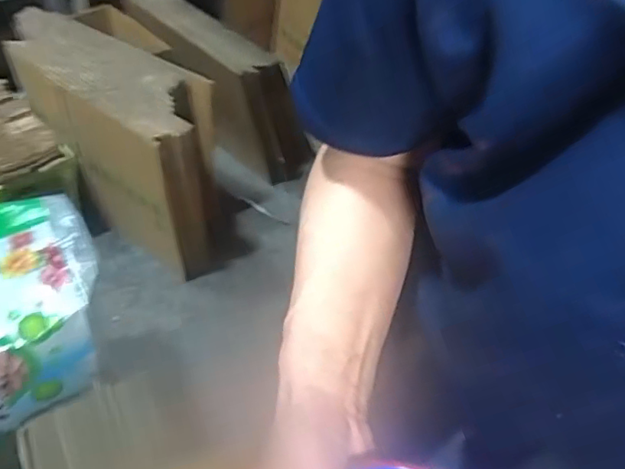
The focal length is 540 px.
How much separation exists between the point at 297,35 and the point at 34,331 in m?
1.429

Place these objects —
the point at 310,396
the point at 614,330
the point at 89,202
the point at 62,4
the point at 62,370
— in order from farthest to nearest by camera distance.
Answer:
the point at 62,4
the point at 89,202
the point at 62,370
the point at 310,396
the point at 614,330

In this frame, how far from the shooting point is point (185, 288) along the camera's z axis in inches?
59.45

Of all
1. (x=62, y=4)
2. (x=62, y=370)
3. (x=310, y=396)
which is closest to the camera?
(x=310, y=396)

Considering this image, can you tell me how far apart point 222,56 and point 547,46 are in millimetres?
1359

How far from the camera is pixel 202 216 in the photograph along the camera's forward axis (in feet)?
4.910

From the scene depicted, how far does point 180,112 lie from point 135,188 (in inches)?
11.33

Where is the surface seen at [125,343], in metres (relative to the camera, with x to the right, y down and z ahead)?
(-0.496, 0.286, 1.336)

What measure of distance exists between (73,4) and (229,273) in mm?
1057

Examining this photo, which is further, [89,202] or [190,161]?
[89,202]

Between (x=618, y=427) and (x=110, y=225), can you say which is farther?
(x=110, y=225)

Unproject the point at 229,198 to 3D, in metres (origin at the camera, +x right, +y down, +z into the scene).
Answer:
(-0.285, -0.117, 1.752)

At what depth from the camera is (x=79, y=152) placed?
1.424 m

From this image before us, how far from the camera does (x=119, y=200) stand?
1469 mm

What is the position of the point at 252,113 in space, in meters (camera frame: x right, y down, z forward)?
(-0.188, -0.356, 1.600)

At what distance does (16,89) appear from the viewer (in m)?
1.655

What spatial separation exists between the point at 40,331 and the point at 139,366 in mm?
541

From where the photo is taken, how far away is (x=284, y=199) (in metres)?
1.729

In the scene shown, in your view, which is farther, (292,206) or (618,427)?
(292,206)

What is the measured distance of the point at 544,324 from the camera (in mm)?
264

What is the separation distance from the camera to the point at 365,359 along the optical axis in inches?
13.09

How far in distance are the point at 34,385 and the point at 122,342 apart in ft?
1.572

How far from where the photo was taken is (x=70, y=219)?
0.907 m
